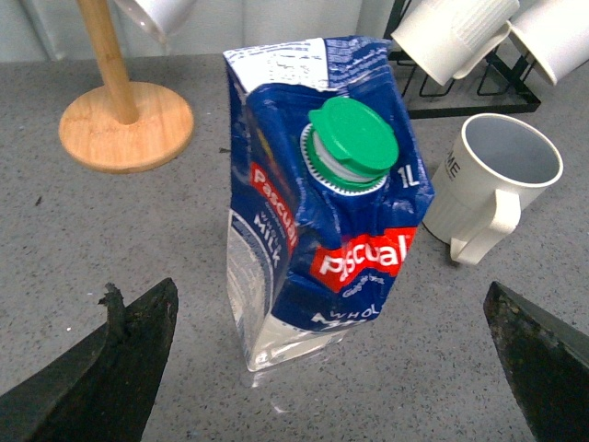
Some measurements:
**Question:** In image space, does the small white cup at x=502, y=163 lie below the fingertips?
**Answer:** no

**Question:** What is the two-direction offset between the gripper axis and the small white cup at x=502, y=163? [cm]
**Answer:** right: 18.1, down: 5.0

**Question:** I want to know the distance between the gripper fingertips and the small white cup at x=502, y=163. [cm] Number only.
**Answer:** 30.3

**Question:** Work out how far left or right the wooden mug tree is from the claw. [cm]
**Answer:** left: 17.6

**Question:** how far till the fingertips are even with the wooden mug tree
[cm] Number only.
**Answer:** 28.8

